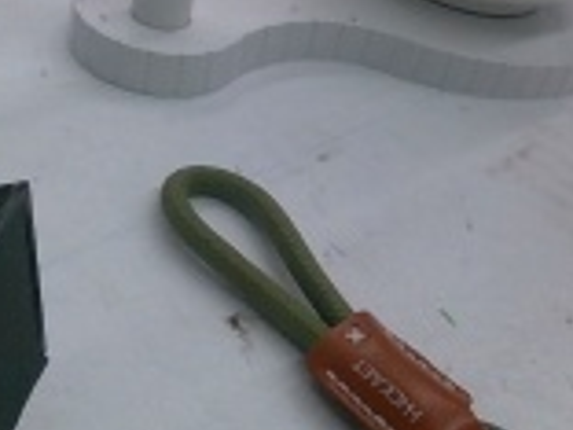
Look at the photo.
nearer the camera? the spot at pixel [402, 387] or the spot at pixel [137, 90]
the spot at pixel [402, 387]

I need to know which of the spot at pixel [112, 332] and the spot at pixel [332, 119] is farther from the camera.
the spot at pixel [332, 119]

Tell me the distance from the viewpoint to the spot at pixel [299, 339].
19.0 cm

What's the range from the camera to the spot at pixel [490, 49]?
30.3 cm

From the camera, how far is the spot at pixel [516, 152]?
27.9 cm

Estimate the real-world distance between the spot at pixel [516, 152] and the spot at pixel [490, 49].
4.7 cm

